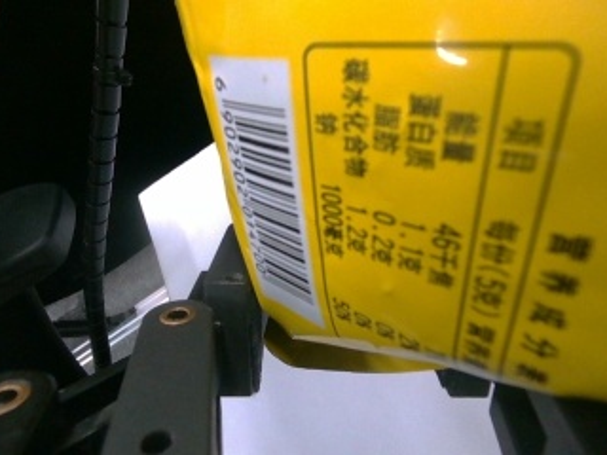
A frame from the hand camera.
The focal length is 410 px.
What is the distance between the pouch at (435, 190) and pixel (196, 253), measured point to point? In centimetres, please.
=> 25.8 cm
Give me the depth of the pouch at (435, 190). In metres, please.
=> 0.051 m
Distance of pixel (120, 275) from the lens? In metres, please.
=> 1.326 m
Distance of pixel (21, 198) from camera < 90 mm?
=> nope
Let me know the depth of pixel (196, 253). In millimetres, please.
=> 291 mm
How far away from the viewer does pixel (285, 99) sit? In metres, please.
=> 0.056 m
